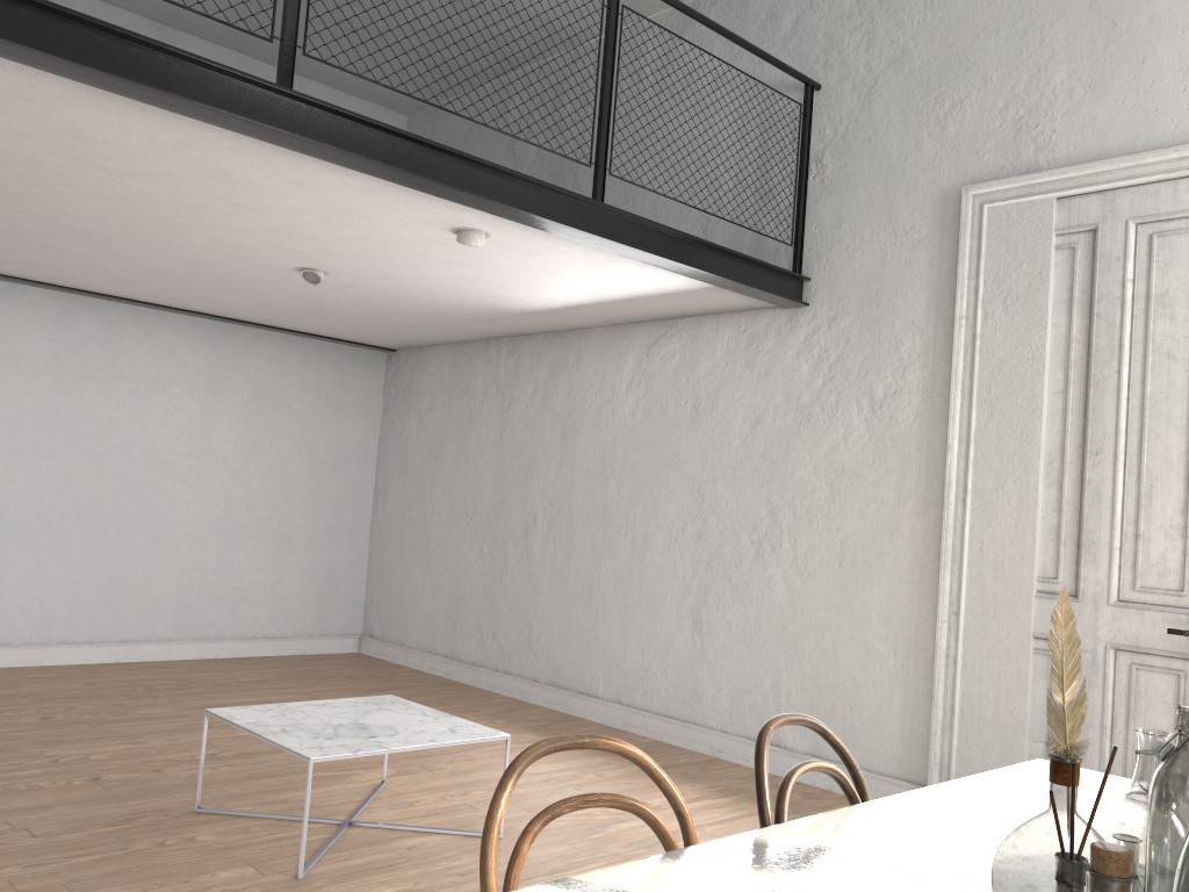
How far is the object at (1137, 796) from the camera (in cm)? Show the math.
Endpoints: (1162, 730), (1134, 877)
Real size ≈ 23.4 cm
Size in pixels = √((1162 - 1134)² + (877 - 730)²) = 150 px
Focal length ≈ 1030 px
Distance = focal length · real size / size in pixels = 1030 · 23.4 / 150 = 160.7 cm
